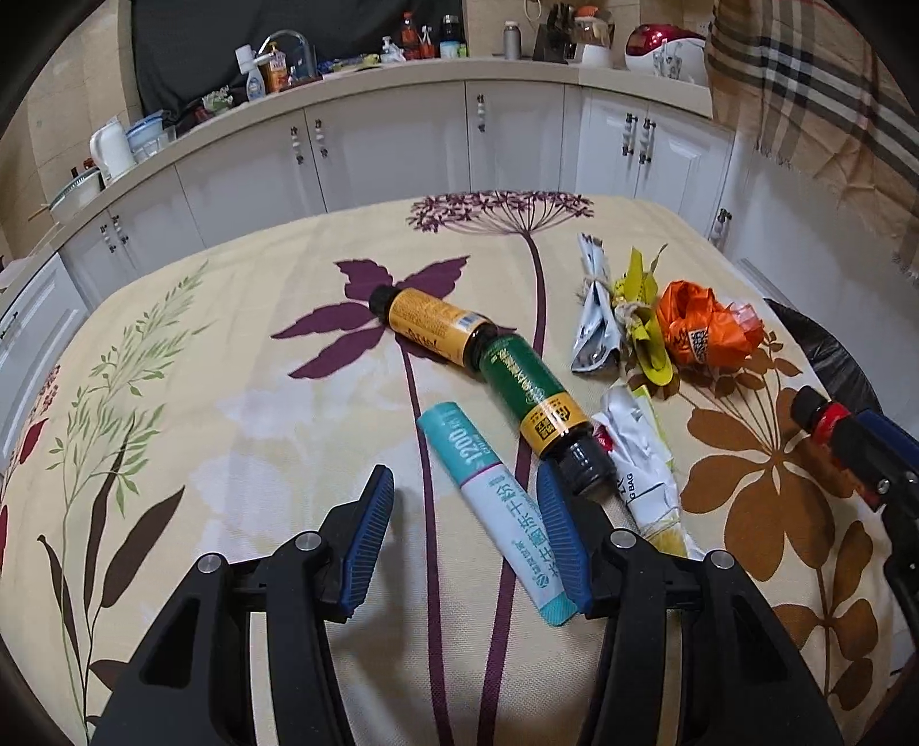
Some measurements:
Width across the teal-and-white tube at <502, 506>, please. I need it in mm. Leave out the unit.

18

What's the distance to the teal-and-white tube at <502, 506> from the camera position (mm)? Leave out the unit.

112

